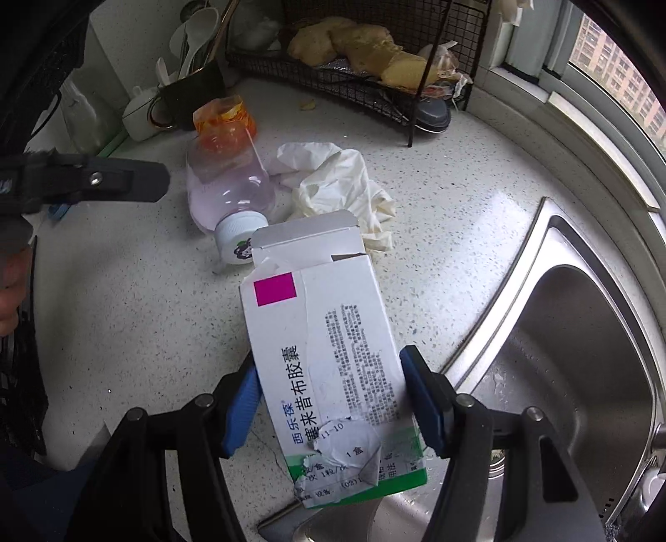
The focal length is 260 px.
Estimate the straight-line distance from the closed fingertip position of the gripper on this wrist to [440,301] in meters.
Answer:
0.090

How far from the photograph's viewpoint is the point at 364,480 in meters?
0.076

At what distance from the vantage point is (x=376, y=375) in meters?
0.090

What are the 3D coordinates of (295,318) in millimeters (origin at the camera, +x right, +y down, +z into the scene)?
(-16, 14, 96)

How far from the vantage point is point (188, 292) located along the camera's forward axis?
183mm

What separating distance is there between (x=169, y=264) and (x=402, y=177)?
0.756 ft

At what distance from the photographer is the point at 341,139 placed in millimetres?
241

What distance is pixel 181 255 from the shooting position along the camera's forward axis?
0.196m

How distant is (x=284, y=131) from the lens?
252 millimetres

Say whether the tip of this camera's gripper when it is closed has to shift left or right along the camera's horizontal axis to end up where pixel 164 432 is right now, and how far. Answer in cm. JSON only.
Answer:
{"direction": "left", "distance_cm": 5.7}

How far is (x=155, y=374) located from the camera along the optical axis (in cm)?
15.7

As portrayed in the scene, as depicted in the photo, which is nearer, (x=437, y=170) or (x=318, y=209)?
(x=318, y=209)

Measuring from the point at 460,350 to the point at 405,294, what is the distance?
5.8cm

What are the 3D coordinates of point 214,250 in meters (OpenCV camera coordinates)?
(-0.103, -0.028, 0.196)

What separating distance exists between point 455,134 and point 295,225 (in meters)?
0.263

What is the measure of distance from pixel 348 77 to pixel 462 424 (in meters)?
0.336

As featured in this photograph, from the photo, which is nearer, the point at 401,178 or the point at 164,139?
the point at 401,178

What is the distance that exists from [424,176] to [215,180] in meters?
0.188

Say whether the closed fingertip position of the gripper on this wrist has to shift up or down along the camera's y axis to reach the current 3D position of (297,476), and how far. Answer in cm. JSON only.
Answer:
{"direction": "down", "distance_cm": 4.0}

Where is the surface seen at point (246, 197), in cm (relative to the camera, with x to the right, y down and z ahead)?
(-6.7, -6.4, 17.2)

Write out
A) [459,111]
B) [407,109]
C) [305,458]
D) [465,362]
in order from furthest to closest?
[459,111]
[407,109]
[465,362]
[305,458]

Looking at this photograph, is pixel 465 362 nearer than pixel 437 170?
Yes

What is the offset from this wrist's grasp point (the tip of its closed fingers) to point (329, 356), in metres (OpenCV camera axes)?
(-0.004, -0.009, -0.037)

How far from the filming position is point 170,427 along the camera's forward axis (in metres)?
0.061

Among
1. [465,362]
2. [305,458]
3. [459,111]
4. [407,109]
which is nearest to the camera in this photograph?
[305,458]

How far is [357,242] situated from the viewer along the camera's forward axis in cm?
11.0

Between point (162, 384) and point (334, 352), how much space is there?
6.32 inches
